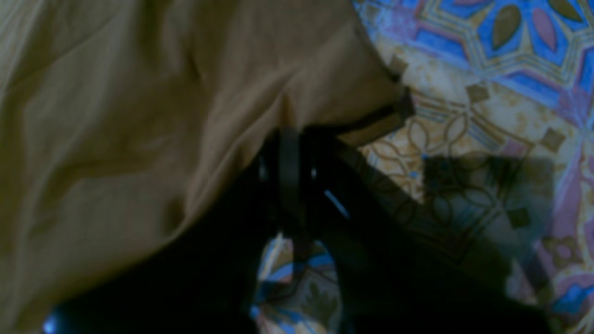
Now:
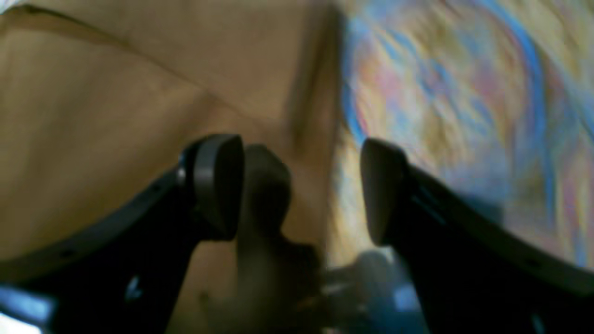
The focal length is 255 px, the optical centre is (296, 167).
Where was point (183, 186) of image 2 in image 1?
on the gripper
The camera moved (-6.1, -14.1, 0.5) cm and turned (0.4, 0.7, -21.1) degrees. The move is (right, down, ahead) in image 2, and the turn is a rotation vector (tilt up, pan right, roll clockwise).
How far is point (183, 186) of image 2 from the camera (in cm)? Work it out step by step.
Same point in image 1: it moves with the camera, so can't triangulate
Depth by eye ≈ 7.8 cm
